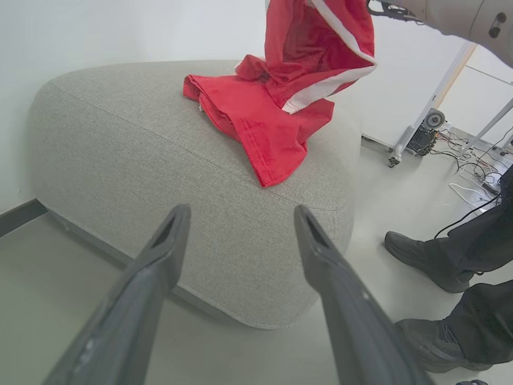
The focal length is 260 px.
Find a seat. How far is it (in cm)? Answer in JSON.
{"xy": [135, 139], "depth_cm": 36.9}
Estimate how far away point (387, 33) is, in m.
1.35
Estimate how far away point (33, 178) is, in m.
0.46
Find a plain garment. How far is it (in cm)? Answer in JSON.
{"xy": [265, 133], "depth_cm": 34.5}
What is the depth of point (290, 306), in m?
0.40
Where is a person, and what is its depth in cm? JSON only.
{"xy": [429, 256], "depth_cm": 80.7}
